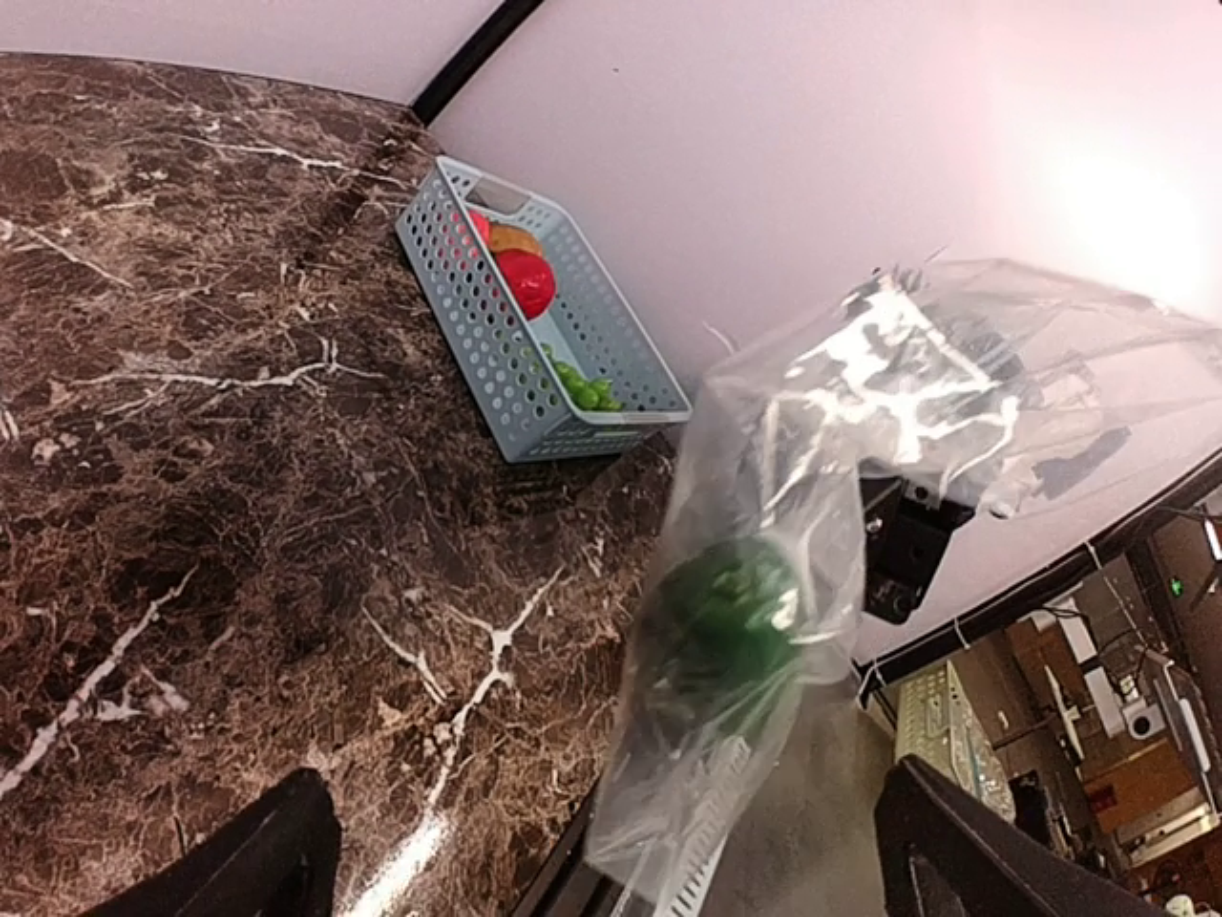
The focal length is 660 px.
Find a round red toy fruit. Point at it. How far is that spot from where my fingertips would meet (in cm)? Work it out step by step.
Where the fingertips would meet: at (610, 808), depth ≈ 9.2 cm
Round red toy fruit: at (527, 276), depth ≈ 57.5 cm
Ahead = object depth − fingertip depth = 57.5 − 9.2 = 48.3 cm
Right of the fingertips ≈ -6.2 cm
Down from the fingertips ≈ -22.1 cm
Total distance = √(ahead² + right² + down²) = √(48.3² + (-6.2)² + (-22.1)²) = 53.5 cm
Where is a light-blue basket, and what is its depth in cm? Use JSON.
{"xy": [592, 329], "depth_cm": 68.5}
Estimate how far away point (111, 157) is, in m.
0.348
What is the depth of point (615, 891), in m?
0.347
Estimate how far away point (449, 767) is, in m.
0.324
